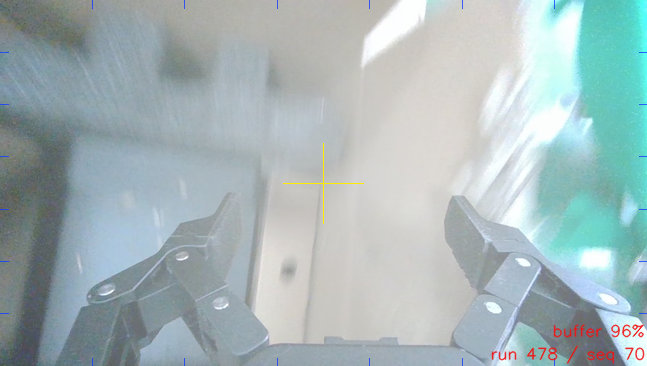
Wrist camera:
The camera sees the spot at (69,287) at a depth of 12.1 inches.
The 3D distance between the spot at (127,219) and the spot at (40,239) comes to 2.8 inches.
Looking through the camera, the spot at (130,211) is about 12.7 inches away.
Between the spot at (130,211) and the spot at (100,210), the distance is 1.0 inches.
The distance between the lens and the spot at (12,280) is 11.4 inches.
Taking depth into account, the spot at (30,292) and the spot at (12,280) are 0.7 inches apart.
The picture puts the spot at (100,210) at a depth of 12.4 inches.
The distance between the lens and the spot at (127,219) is 12.7 inches.
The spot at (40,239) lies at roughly 11.8 inches from the camera.
